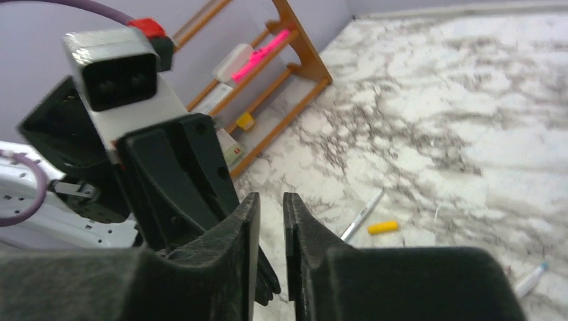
Vertical direction in the photo, the white pen at <527, 283> to the grey pen at <353, 227>: up.
Looking at the gripper, you'd find the grey pen at <353, 227> off to the right in this shot.
Left/right direction to push the white pen at <527, 283> to the grey pen at <353, 227>: left.
Pushing the white pen at <527, 283> to the grey pen at <353, 227> moves it, in depth from the camera, farther
